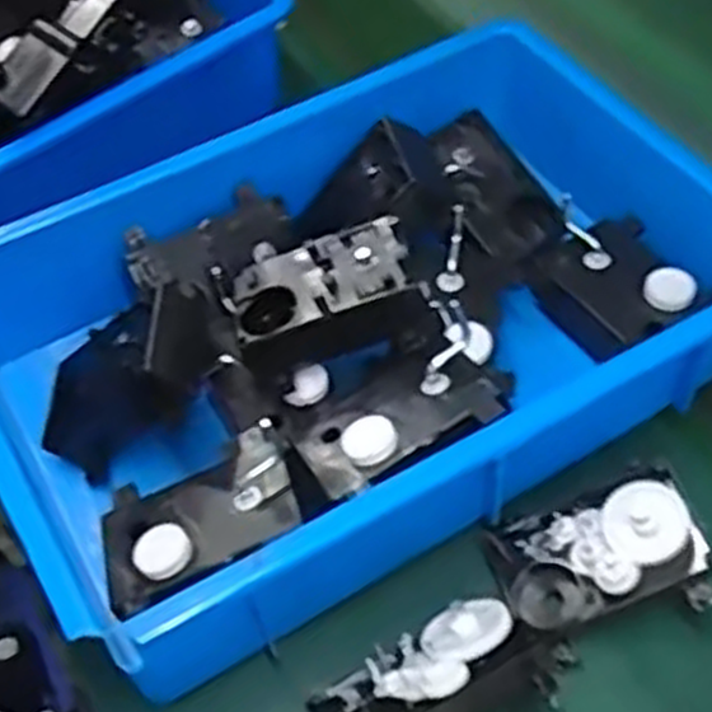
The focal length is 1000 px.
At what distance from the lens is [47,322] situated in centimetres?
62.0

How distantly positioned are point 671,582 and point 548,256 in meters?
0.211

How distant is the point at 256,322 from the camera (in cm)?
53.9

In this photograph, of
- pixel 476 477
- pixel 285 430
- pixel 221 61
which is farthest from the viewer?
pixel 221 61

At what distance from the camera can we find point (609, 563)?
1.574 feet

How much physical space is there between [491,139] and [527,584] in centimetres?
28.1

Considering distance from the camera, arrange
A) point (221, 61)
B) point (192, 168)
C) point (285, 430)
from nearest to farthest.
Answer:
point (285, 430), point (192, 168), point (221, 61)

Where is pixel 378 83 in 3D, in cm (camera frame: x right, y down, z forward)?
(1.4, -17.2, 62.7)

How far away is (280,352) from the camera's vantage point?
53.2 centimetres

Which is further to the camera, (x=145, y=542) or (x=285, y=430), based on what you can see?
(x=285, y=430)

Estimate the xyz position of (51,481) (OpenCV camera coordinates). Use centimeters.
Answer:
(-16.9, 6.9, 55.9)

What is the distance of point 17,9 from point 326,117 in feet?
0.678

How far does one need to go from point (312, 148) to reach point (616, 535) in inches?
12.07

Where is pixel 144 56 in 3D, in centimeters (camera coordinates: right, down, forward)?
(-14.1, -20.0, 66.5)

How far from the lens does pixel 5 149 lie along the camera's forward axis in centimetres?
60.8

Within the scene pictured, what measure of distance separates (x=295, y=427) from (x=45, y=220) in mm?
194

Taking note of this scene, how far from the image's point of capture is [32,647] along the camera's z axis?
1104mm

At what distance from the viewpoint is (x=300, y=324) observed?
1.704 feet

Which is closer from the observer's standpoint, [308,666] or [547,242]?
[308,666]

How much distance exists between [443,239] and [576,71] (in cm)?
16.1

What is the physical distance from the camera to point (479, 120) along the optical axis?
0.638m

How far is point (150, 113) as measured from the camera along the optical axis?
66.1 centimetres

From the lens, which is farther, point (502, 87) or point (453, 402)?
point (502, 87)
